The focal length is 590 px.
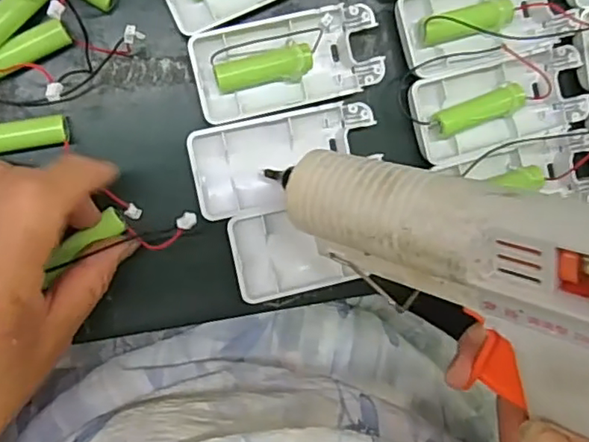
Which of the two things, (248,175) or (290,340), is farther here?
(290,340)

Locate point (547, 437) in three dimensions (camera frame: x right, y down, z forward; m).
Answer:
(0.095, 0.081, 0.236)

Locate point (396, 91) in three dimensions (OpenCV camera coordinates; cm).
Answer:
(5.5, -7.1, 31.9)

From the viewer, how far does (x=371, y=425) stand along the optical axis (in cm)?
28.9

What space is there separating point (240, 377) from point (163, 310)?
53 mm

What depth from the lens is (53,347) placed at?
0.827 ft

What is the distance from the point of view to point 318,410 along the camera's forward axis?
0.286m

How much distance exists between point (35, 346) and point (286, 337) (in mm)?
149

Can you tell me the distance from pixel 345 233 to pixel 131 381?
5.92 inches

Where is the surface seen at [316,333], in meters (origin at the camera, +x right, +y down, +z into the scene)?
(0.012, 0.064, 0.354)

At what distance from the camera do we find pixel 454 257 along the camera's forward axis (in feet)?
0.717

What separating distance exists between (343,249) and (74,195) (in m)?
0.119

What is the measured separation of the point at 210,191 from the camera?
30.4cm

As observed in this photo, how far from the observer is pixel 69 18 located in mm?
284

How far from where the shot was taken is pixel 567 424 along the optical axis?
24.0 cm

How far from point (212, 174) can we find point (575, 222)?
6.85 inches

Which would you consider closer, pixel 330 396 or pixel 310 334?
pixel 330 396

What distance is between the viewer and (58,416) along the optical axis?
317mm

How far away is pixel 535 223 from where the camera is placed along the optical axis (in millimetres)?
201

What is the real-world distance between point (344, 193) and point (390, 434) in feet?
0.393

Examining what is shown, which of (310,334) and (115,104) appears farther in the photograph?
(310,334)
